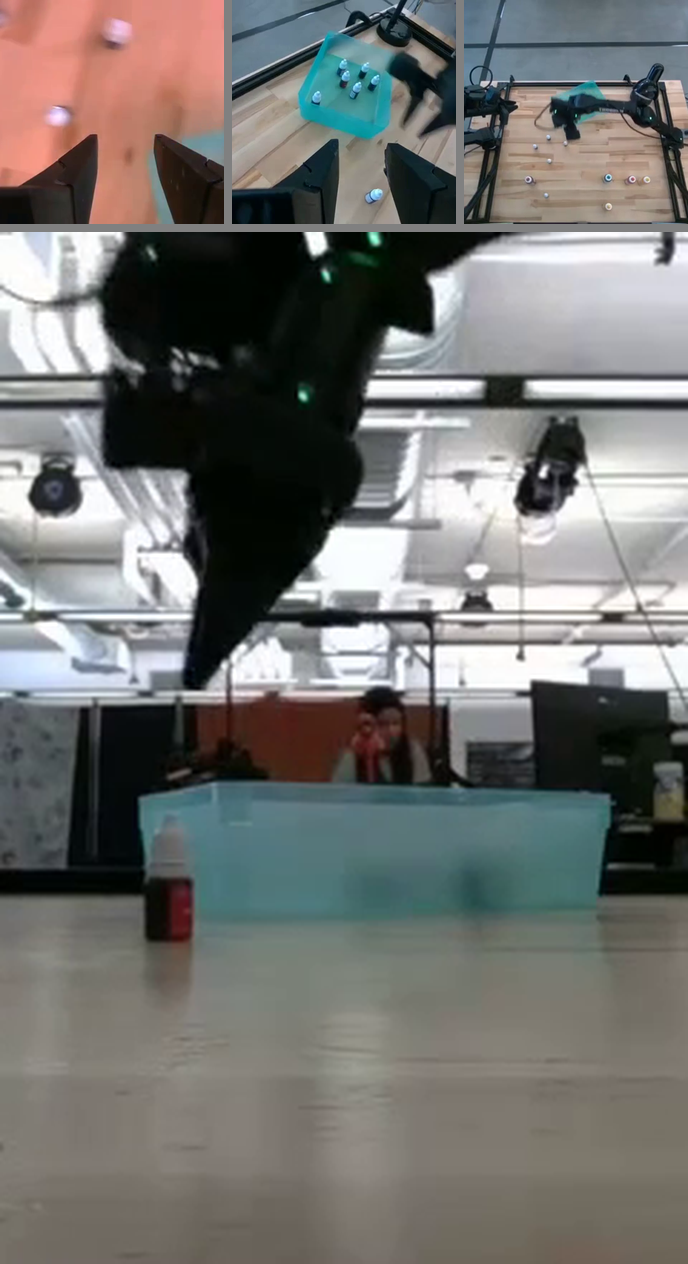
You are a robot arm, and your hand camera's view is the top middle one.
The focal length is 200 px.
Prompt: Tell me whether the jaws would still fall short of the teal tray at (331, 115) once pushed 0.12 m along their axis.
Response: Yes

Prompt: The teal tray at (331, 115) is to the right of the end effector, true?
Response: No

